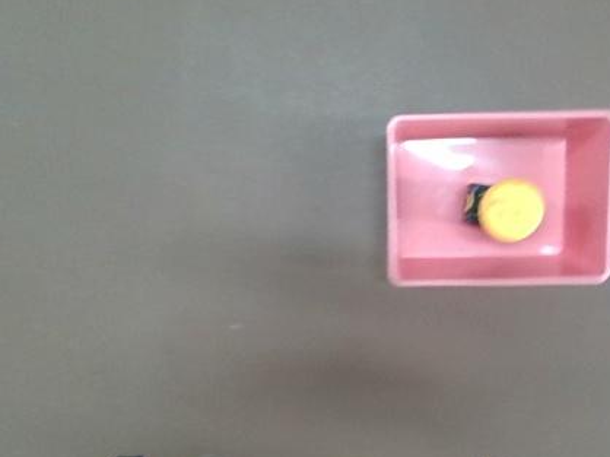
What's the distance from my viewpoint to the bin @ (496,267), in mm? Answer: Somewhere near 395 mm.
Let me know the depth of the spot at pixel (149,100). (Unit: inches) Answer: It's 17.5 in away.
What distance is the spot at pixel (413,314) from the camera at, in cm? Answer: I'd estimate 43.6 cm.
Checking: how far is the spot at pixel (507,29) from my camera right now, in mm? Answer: Approximately 412 mm.
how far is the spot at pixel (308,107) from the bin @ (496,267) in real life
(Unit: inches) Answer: Approximately 7.2 in.
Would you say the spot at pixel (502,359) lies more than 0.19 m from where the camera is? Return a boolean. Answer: true
